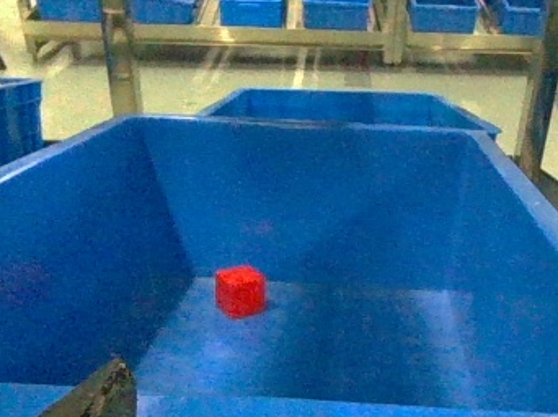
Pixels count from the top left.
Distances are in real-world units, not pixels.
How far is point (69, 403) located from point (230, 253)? Straight line: 597 millimetres.
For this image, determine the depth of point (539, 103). That's 996 millimetres.
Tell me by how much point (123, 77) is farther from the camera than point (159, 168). Roughly 356 millimetres farther from the camera.
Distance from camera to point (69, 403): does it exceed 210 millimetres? no
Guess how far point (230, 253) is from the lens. Roughly 683 millimetres from the viewpoint.
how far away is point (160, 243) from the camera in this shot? It's roughly 672 millimetres from the lens.
